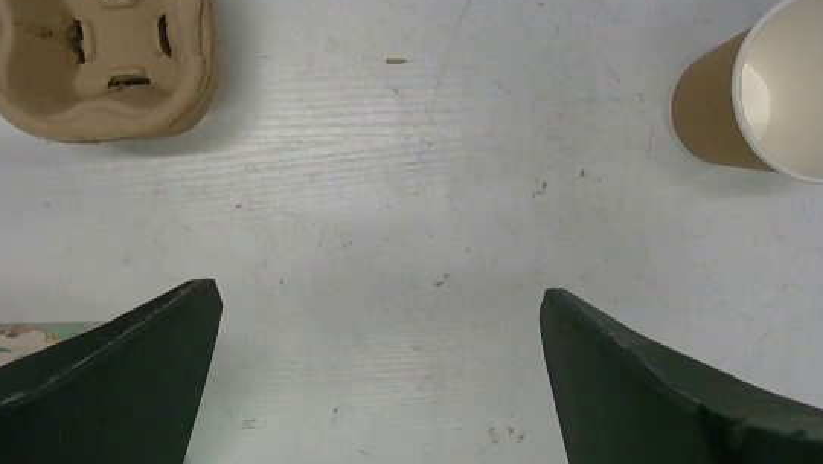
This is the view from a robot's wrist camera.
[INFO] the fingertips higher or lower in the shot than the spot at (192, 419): higher
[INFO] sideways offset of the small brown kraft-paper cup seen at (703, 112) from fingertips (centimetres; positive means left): -16.0
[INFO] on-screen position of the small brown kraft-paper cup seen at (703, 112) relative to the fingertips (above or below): above
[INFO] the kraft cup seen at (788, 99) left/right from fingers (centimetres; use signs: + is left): -23.4
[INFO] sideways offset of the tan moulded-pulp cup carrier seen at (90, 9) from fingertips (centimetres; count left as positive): +15.7
